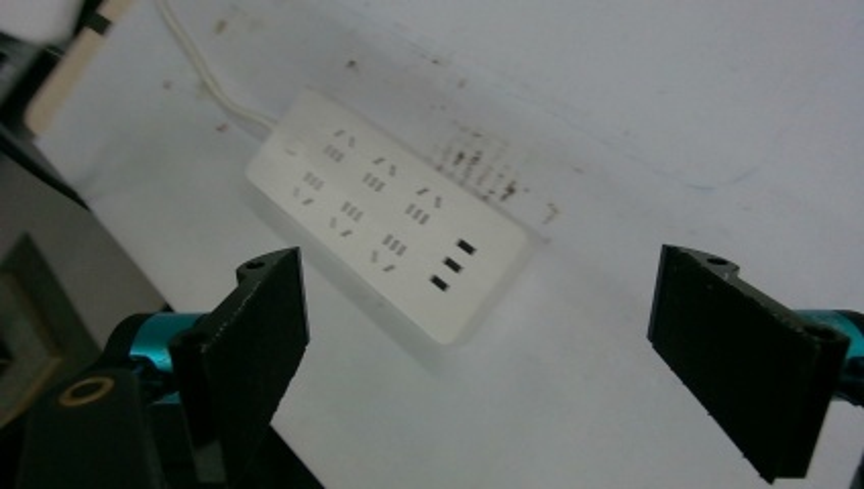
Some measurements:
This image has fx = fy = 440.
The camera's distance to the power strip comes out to 0.299 m.
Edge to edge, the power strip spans 0.086 m.
